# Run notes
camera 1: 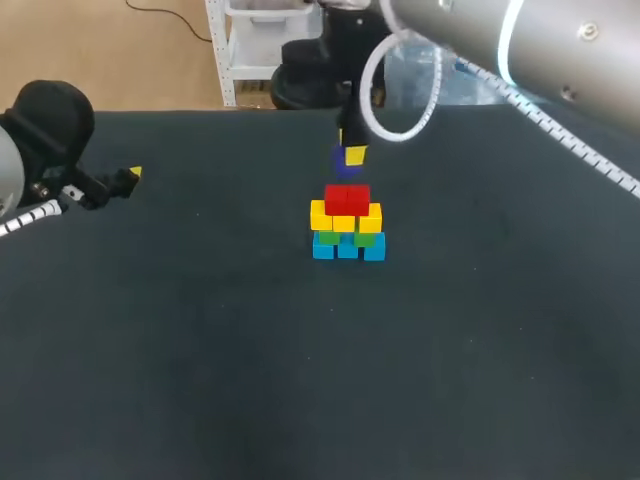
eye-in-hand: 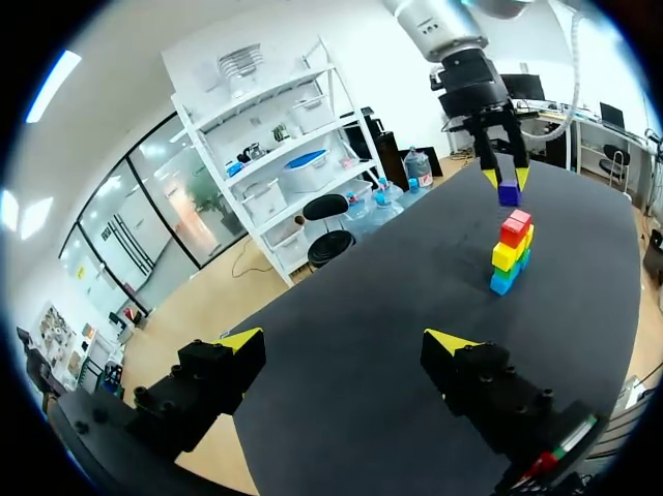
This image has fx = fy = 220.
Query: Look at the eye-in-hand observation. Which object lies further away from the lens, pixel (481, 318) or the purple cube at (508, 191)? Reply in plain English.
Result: Probably pixel (481, 318).
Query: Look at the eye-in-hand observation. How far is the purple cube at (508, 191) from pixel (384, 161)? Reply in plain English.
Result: 1.79 m
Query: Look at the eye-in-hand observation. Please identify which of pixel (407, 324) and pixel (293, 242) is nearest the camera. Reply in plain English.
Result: Pixel (407, 324) is closer.
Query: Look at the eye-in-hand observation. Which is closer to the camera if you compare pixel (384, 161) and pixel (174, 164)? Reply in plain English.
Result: The nearer one is pixel (384, 161).
